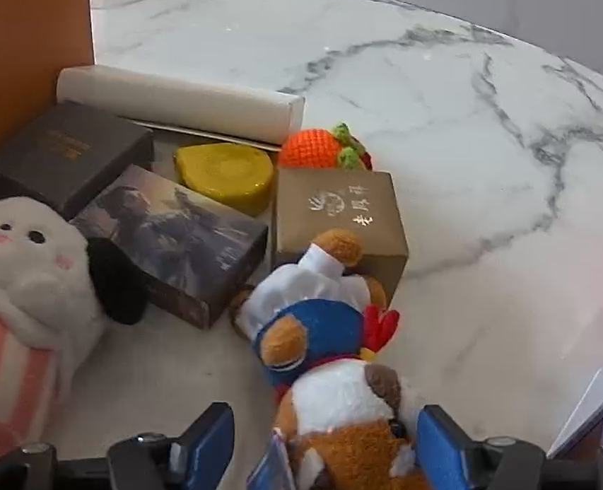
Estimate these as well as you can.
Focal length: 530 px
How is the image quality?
The scene is fairly well lit, but the image is slightly soft and grainy.
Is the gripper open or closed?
The gripper is open, with its two fingers spread apart.
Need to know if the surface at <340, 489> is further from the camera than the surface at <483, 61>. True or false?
false
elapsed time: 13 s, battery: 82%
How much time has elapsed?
The elapsed time is 13 s.
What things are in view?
There are two plush toys, several boxes including a long white one, a yellow object, an orange knitted item and gripper fingers on a marble-patterned surface.
